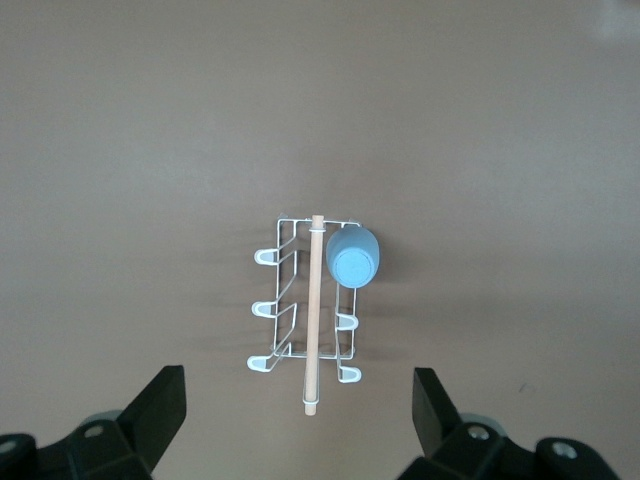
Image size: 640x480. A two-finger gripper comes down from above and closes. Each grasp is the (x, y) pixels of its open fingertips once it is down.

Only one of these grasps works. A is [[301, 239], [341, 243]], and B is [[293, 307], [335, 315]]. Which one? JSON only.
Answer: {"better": "B", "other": "off_balance"}

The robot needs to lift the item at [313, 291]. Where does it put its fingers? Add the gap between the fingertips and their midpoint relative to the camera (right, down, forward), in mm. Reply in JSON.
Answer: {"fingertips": [[301, 312], [327, 312]], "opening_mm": 33, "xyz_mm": [-11, 88, 502]}

